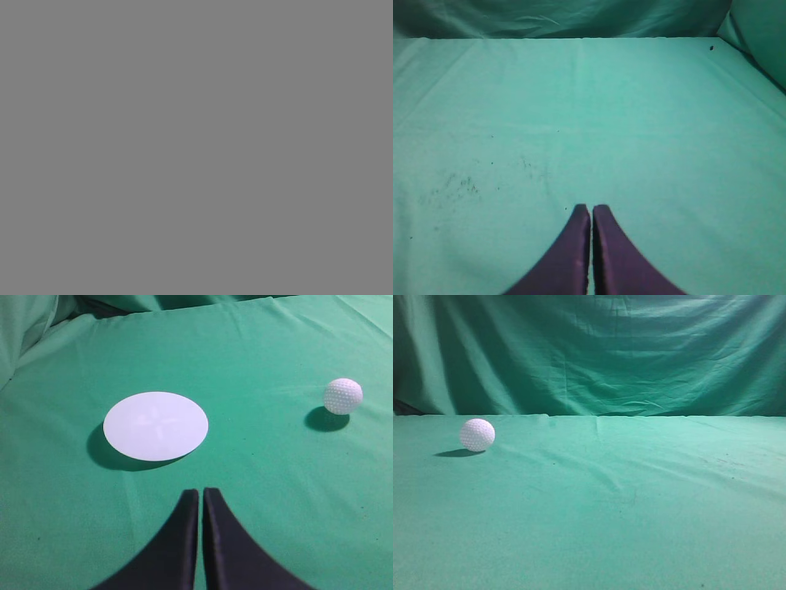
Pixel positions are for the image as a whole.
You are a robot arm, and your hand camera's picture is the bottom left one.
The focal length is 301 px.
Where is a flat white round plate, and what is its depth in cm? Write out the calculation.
Position in the image: (155, 426)
Endpoints: (103, 426), (208, 426)
Apparent span = 208 − 103 = 105 px
True span ≈ 11.8 cm
Depth = focal length × true span ÷ apparent span = 301 × 11.8 ÷ 105 = 33.8 cm
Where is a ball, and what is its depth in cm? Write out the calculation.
Position in the image: (342, 395)
Endpoints: (343, 378), (343, 415)
Apparent span = 415 − 378 = 37 px
True span ≈ 4.0 cm
Depth = focal length × true span ÷ apparent span = 301 × 4.0 ÷ 37 = 32.5 cm
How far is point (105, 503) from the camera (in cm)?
27.6
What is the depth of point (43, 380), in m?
0.46
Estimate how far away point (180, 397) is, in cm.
38.3
